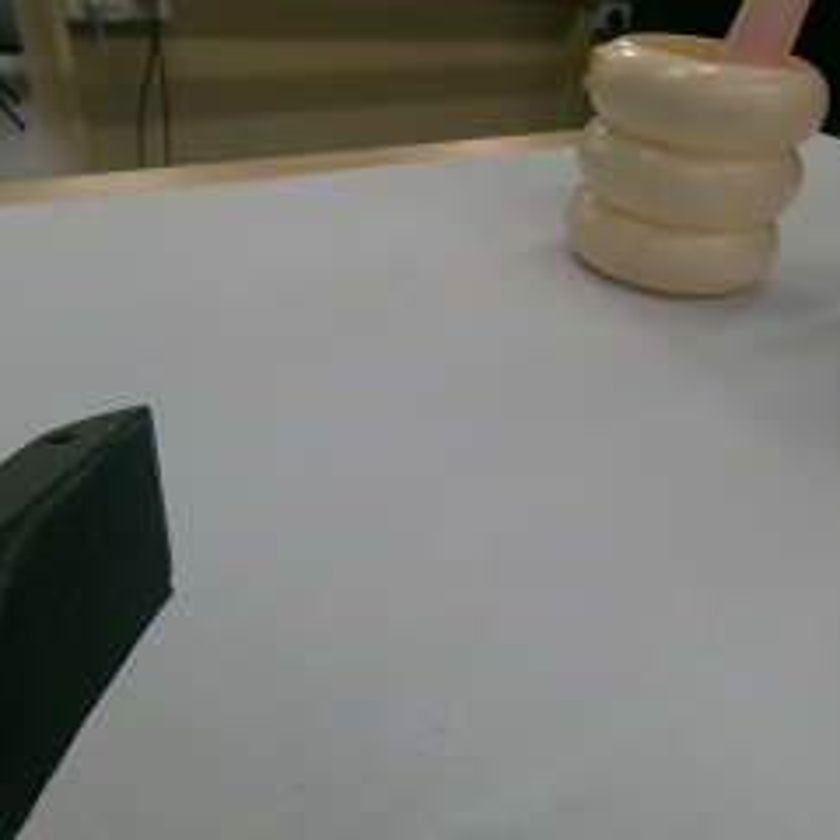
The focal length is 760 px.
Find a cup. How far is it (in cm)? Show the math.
Position in the image: (687, 148)
Edge pixels: (581, 140), (795, 192)
Size in pixels = √((795 − 581)² + (192 − 140)²) = 220 px
Real size ≈ 9.7 cm
Distance from the camera = focal length × real size / size in pixels = 760 × 9.7 / 220 = 33.5 cm
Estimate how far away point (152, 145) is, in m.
1.475
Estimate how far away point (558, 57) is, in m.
1.692
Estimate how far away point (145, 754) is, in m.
0.154
